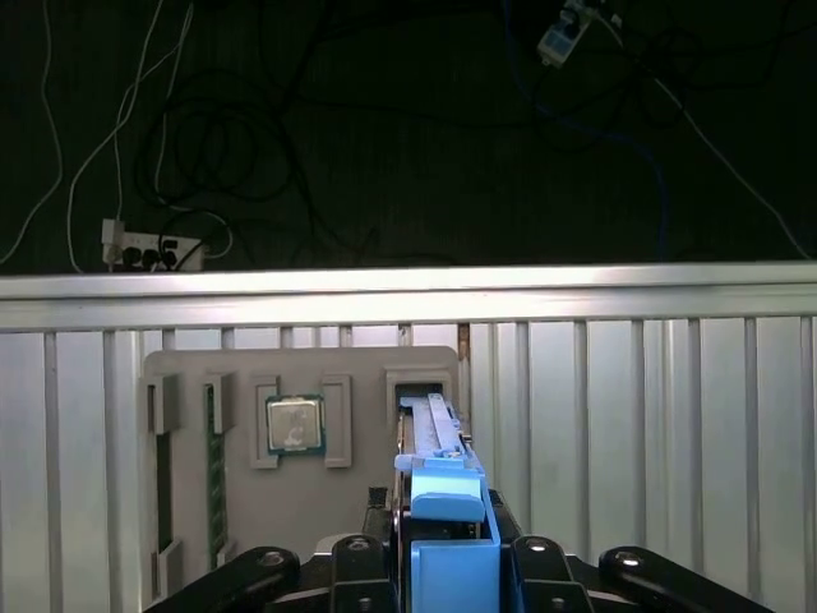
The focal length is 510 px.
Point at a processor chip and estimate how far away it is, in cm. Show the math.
Location: (292, 425)
Edges: (293, 397), (295, 453)
Size in the image = sqrt((295 - 293)^2 + (453 - 397)^2) = 56 px
Actual size ≈ 3.6 cm
Distance from the camera = focal length * actual size / size in the image = 510 * 3.6 / 56 = 32.8 cm
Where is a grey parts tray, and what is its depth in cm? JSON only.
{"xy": [255, 369], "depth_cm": 33.0}
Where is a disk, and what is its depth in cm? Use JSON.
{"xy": [444, 505], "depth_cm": 12.9}
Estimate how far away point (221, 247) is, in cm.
117.4
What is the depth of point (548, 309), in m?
0.345
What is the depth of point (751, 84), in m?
1.194
